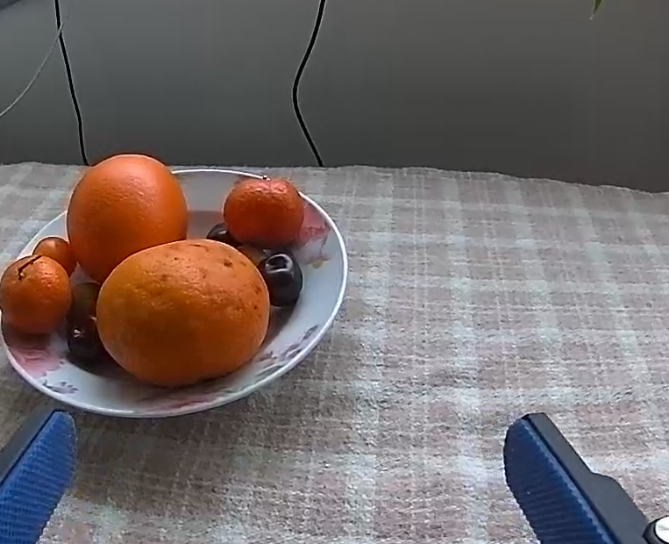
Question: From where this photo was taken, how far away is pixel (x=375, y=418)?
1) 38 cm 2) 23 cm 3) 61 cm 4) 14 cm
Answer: 2

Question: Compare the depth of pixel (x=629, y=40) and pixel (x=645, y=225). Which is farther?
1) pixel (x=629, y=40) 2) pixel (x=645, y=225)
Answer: 1

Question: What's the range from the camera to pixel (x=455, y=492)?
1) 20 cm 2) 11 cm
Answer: 1

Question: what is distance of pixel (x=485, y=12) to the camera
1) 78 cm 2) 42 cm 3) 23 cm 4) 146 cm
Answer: 2

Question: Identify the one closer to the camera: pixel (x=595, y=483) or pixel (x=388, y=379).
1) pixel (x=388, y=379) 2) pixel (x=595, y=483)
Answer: 2

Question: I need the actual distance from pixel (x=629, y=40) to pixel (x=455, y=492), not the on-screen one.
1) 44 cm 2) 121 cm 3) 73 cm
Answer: 1

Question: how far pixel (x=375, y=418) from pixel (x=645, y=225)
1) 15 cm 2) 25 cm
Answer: 2

